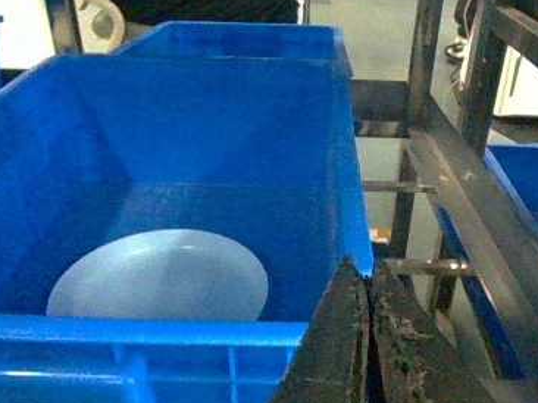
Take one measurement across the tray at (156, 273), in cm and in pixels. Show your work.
Actual size ≈ 18.1 cm
Endpoints: (66, 272), (267, 276)
Apparent size = √((267 - 66)² + (276 - 272)²) = 201 px
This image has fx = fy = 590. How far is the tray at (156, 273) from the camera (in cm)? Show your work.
Depth = focal length × actual size / apparent size = 590 × 18.1 / 201 = 53.1 cm
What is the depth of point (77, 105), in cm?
66.5
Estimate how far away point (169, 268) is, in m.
0.570
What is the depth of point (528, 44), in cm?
83.7
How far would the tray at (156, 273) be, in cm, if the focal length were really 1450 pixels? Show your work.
Depth = focal length × actual size / apparent size = 1450 × 18.1 / 201 = 130.6 cm
